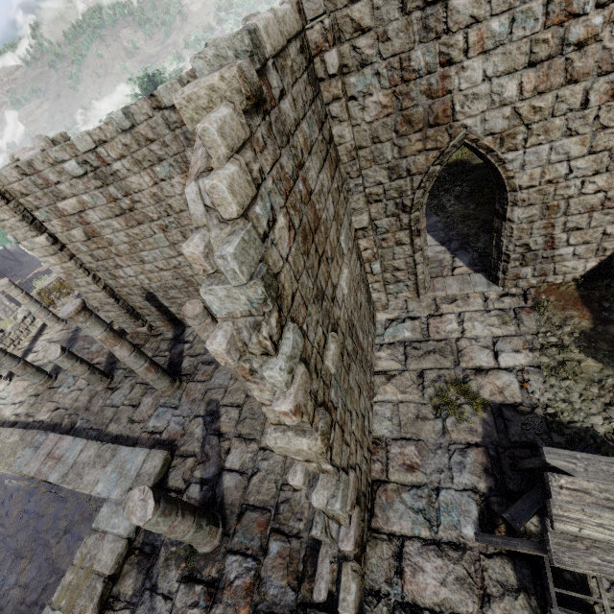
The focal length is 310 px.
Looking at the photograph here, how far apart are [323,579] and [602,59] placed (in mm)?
9027

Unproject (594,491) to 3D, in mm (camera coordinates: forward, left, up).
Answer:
(4320, -4044, -2599)

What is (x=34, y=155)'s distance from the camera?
8.22 meters

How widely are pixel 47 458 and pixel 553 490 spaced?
12.7m

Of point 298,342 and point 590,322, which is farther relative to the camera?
point 590,322

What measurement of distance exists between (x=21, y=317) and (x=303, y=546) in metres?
20.1

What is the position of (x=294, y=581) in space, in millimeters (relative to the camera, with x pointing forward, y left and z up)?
(5496, 232, -4921)

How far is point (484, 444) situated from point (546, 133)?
577 cm

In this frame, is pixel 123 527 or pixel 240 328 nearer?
pixel 240 328

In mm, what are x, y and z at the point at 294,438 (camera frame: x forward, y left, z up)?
(3961, 167, -1702)

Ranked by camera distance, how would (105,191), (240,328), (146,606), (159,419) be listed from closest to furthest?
(240,328)
(146,606)
(105,191)
(159,419)

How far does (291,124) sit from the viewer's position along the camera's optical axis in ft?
13.4

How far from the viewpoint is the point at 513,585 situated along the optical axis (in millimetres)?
4555

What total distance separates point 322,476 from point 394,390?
3.30 metres

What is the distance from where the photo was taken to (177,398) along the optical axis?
9773mm

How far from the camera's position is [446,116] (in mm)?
5492

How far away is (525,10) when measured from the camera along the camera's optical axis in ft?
14.5

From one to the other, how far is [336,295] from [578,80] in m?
5.04

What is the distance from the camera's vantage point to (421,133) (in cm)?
577

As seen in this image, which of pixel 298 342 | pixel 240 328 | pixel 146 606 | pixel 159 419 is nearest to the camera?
pixel 240 328

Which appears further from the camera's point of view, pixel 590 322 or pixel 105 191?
pixel 105 191

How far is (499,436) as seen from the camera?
19.4 ft

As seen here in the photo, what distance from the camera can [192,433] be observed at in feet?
28.1
